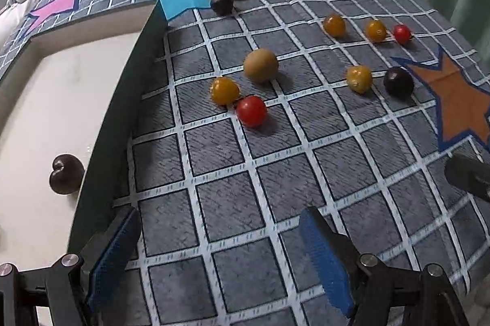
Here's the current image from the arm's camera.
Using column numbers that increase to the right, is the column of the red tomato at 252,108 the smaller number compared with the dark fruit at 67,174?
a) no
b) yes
a) no
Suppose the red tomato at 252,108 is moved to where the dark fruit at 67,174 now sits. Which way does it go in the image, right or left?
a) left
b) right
a) left
